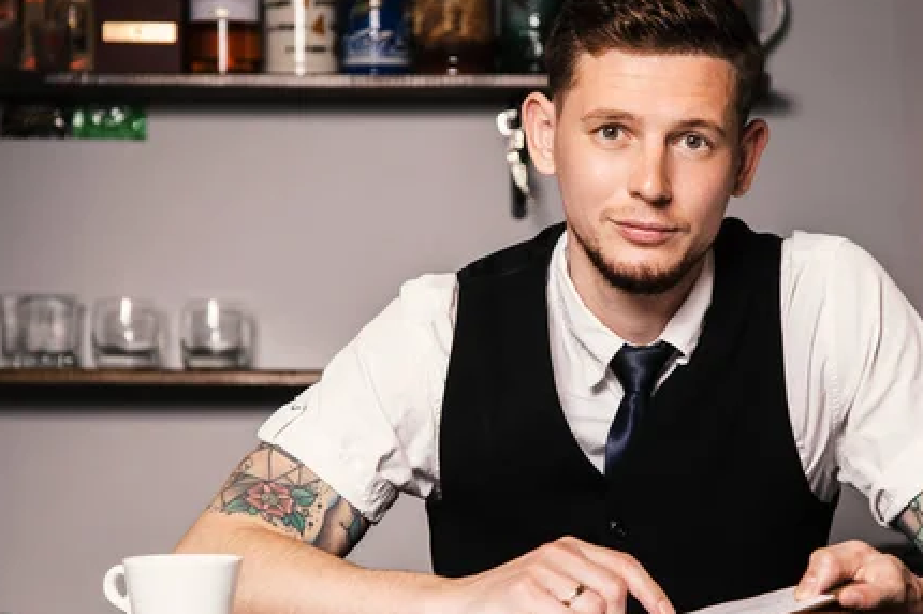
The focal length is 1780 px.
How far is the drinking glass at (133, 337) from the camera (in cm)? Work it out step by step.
Opposite edges: (90, 332), (166, 332)
Physical span: about 12.7 cm
Span in pixels = 166 - 90 = 76 px
Distance = focal length * physical span / span in pixels = 1780 * 12.7 / 76 = 297.4 cm
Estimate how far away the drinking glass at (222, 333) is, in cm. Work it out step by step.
Opposite edges: (179, 333), (256, 333)
Physical span: about 12.8 cm
Span in pixels = 256 - 179 = 77 px
Distance = focal length * physical span / span in pixels = 1780 * 12.8 / 77 = 295.9 cm
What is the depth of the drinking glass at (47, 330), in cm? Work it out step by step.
Opposite edges: (0, 330), (82, 330)
Physical span: about 13.8 cm
Span in pixels = 82 - 0 = 82 px
Distance = focal length * physical span / span in pixels = 1780 * 13.8 / 82 = 299.6 cm
